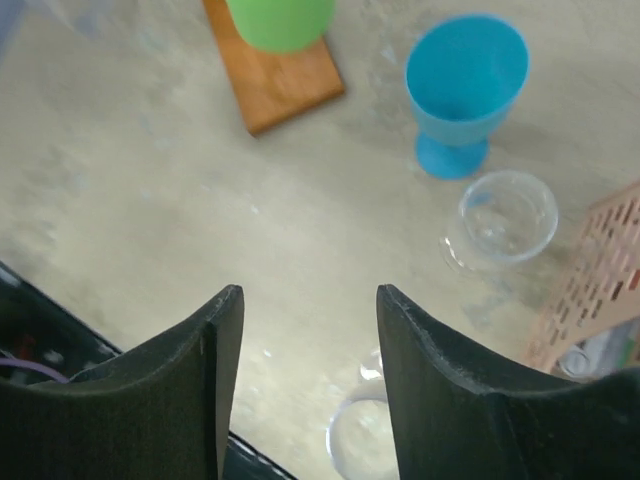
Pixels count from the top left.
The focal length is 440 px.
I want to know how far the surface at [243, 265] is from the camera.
Depth: 50.4 cm.

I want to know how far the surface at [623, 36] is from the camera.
Depth: 44.3 cm.

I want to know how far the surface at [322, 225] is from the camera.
Depth: 48.8 cm.

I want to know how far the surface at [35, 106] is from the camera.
Depth: 60.5 cm.

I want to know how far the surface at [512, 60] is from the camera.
Depth: 31.2 cm.

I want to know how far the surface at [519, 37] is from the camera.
Depth: 30.2 cm.

